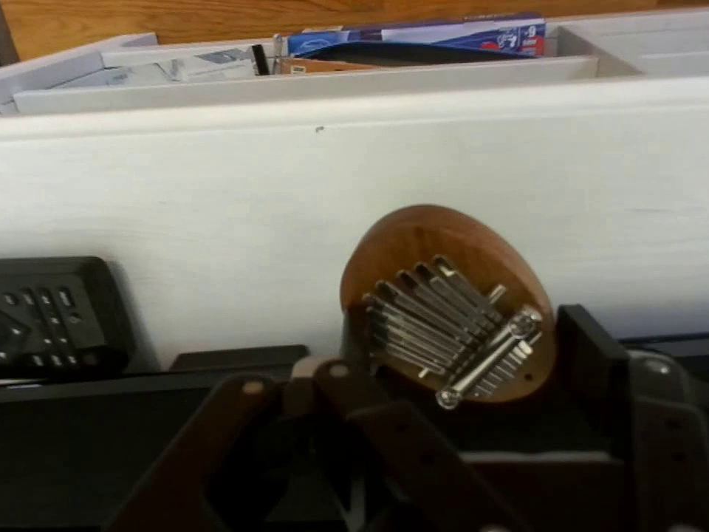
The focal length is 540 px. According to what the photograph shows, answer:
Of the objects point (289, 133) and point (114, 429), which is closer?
point (289, 133)

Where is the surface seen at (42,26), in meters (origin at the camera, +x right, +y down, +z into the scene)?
(-0.474, -0.365, 0.840)

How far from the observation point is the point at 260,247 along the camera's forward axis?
0.229 meters

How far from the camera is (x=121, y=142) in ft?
0.697

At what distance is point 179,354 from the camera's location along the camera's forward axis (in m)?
0.264

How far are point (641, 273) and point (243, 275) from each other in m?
0.164

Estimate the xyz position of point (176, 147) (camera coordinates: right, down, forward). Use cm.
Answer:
(-6.9, -4.6, 21.1)

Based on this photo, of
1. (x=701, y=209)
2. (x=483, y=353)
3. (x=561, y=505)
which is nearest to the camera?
(x=561, y=505)

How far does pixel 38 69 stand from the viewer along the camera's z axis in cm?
57.1

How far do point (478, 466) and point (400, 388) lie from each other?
105 millimetres

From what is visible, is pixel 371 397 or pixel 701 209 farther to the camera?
pixel 701 209

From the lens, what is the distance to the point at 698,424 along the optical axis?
93mm

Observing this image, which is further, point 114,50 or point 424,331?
point 114,50

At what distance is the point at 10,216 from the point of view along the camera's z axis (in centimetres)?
23.7

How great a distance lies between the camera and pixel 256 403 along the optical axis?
109mm

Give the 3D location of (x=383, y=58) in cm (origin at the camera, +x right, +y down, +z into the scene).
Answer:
(2.9, -20.4, 53.2)

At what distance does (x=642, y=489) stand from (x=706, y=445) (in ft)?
0.068

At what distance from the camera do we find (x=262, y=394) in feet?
0.368

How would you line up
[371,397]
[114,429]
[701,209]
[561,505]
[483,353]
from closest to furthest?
[561,505] → [371,397] → [483,353] → [701,209] → [114,429]

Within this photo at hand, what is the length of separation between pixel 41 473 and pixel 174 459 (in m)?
0.168

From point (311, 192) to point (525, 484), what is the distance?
0.484 feet

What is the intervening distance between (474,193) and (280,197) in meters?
0.076

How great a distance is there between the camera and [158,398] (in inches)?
9.10
